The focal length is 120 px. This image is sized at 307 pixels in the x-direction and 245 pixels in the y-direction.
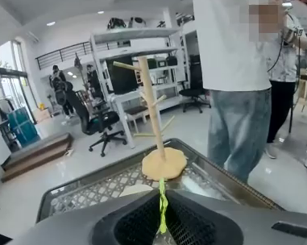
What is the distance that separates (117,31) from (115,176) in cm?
232.8

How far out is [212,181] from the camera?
0.322 meters

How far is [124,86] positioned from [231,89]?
4.419ft

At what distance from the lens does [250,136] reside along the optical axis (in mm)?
490

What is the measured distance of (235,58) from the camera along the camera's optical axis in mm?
413

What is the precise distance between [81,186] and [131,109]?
1826mm

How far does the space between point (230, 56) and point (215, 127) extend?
1.439 feet

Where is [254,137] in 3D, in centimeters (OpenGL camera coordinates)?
(49.1, -6.7, -48.6)

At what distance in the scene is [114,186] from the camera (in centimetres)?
38.4

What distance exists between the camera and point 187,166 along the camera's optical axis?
396mm

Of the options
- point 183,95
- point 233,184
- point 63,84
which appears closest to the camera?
point 233,184

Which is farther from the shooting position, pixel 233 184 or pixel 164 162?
pixel 164 162

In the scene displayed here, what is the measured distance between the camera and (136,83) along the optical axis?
162.9 centimetres

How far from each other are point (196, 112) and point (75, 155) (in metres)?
2.442

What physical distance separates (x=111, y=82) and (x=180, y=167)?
1.422 metres

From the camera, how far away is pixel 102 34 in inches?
69.25

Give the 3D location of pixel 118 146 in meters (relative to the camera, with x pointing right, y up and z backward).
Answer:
(-0.553, -0.366, -1.837)

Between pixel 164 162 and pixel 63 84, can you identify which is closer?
pixel 164 162

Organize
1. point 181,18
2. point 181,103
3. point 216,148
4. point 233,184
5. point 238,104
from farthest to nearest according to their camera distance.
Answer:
point 181,18 > point 181,103 > point 216,148 > point 238,104 > point 233,184

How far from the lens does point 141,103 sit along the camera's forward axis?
244.6 centimetres

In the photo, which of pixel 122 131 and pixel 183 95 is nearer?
pixel 122 131

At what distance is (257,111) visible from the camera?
0.436 m

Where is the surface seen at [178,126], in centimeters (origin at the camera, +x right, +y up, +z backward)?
(43.3, -7.5, -207.6)
